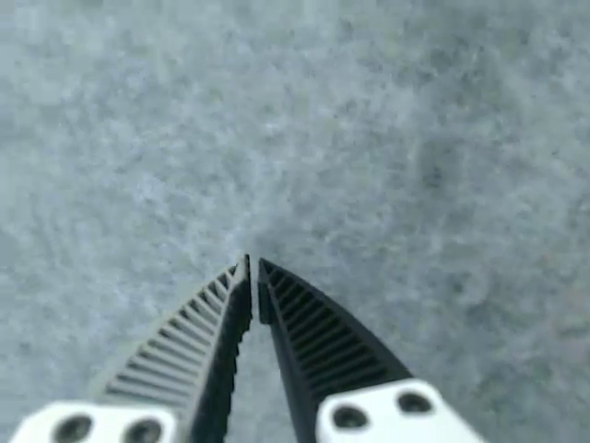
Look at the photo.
Tell me how far into the scene pixel [407, 22] sits, measured from the camera. Report lengths in m.
Answer: 0.144 m
how far pixel [417, 52] from pixel [189, 280]
Report lengths in m.
Answer: 0.112 m
how far apart pixel [406, 82] and pixel [90, 33]
Report lengths in m.
Answer: 0.108 m
So how far away from us is pixel [189, 280] in this picture (m)?
Answer: 0.147 m
distance pixel [194, 93] and pixel [407, 22]
Report lengths in m.
Answer: 0.076 m
